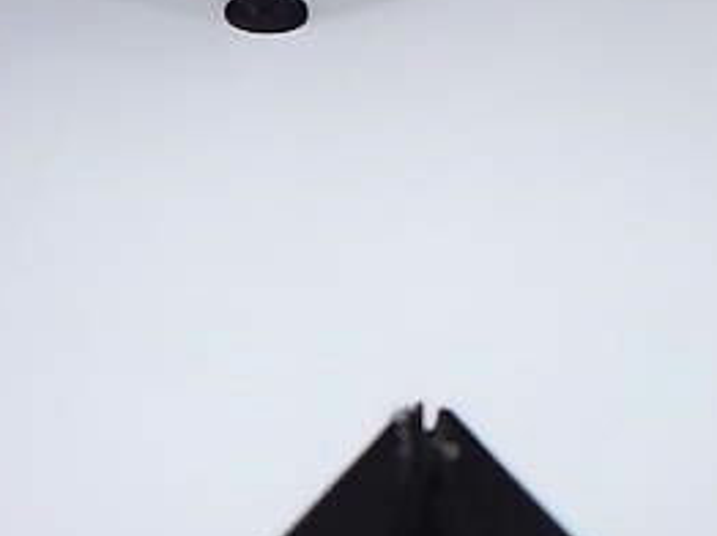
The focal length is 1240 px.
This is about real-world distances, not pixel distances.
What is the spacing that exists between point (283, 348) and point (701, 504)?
10.3 cm

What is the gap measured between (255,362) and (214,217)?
0.195ft

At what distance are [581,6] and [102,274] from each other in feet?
0.717

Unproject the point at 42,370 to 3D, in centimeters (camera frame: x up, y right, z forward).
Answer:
(-2.3, -7.3, 29.3)

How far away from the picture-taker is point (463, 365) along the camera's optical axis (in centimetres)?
29.6

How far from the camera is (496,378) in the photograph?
29.3 cm

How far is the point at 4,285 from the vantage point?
1.041ft

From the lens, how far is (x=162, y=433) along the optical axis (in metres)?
0.278

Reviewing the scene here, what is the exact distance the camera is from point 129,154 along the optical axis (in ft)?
1.198

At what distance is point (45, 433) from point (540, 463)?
4.26 inches

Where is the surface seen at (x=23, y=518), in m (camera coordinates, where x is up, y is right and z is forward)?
(-0.050, -0.068, 0.260)

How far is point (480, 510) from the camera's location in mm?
105

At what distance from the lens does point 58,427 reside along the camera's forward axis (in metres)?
0.279

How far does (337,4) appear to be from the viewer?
1.466 ft

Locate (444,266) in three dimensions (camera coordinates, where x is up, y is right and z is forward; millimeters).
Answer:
(0, 23, 326)

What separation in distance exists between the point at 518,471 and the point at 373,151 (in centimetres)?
13.0

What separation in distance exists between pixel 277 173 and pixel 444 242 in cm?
5.6

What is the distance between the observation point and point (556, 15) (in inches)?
17.44
